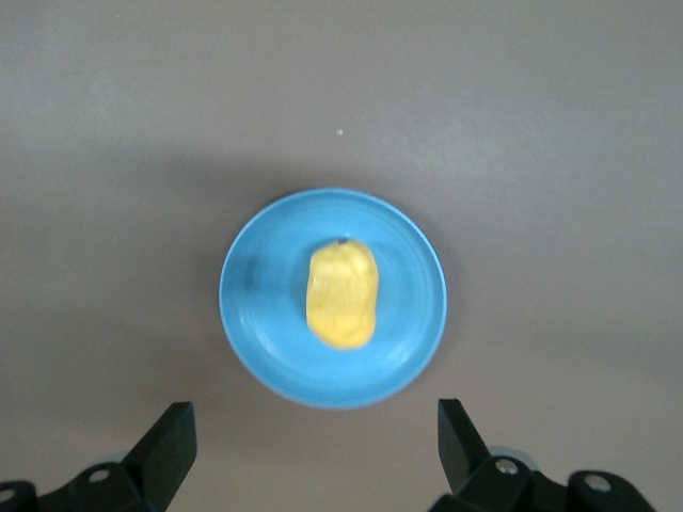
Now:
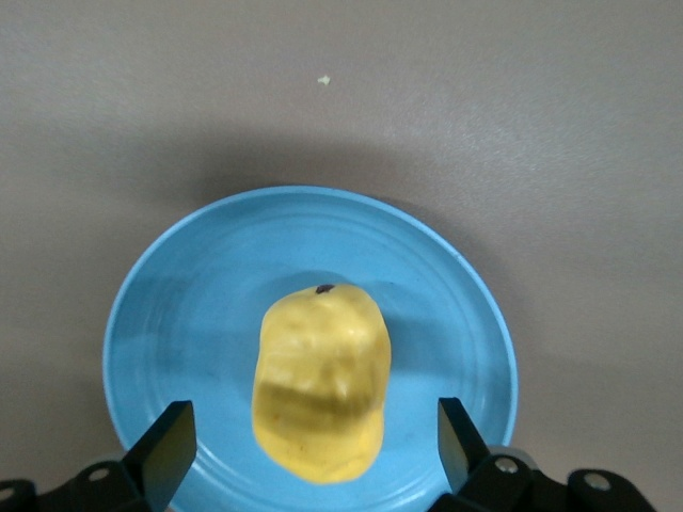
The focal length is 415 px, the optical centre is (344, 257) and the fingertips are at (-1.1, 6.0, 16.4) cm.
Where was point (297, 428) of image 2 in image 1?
[331, 313]
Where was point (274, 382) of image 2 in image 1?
[319, 289]
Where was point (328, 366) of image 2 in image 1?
[346, 279]
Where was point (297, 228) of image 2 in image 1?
[326, 212]
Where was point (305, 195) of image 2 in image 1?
[330, 194]
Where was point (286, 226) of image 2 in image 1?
[320, 211]
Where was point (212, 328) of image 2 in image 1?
[278, 269]
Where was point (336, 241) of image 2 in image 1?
[348, 218]
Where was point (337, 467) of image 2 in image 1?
[351, 333]
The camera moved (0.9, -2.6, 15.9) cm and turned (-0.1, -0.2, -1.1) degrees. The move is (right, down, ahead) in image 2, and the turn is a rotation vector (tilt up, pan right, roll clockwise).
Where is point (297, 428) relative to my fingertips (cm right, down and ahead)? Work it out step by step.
Match in image 1: (331, 313)
Lens distortion: small
With the camera's turn undone = (331, 313) rotated by (0.1, 0.2, 1.1) degrees = (331, 312)
Parallax in y = 312 − 428 = -116 px
Pixels from centre = 312 − 257 = 55 px
Depth = (focal length × move down − pixels from centre × move ahead) / parallax = (415 × (-2.6) − 55 × 15.9) / (-116) = (-1079 − 874.5) / (-116) = -1953.5 / (-116) = 16.8 cm
Right of the camera = (x − centre x) × depth / focal length = (297 − 344) × 16.8 / 415 = -1.9 cm
Down from the camera = (y − centre y) × depth / focal length = (428 − 257) × 16.8 / 415 = 6.9 cm
From the fingertips = (right, down, depth) − fingertips = (-1.9, 6.9, 16.8) − (-1.1, 6.0, 16.4) = (-0.8, 0.9, 0.4) cm
Would closing now pinch that exact spot? maybe
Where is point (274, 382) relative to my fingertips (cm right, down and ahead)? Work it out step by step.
Match in image 1: (319, 289)
Lens distortion: small
With the camera's turn undone = (319, 289) rotated by (0.1, 0.2, 1.1) degrees = (320, 288)
Parallax in y = 288 − 382 = -94 px
Pixels from centre = 288 − 257 = 31 px
Depth = (focal length × move down − pixels from centre × move ahead) / parallax = (415 × (-2.6) − 31 × 15.9) / (-94) = (-1079 − 492.9) / (-94) = -1571.9 / (-94) = 16.7 cm
Right of the camera = (x − centre x) × depth / focal length = (274 − 344) × 16.7 / 415 = -2.8 cm
Down from the camera = (y − centre y) × depth / focal length = (382 − 257) × 16.7 / 415 = 5.0 cm
From the fingertips = (right, down, depth) − fingertips = (-2.8, 5.0, 16.7) − (-1.1, 6.0, 16.4) = (-1.7, -1.0, 0.3) cm
Would closing now pinch that exact spot? yes
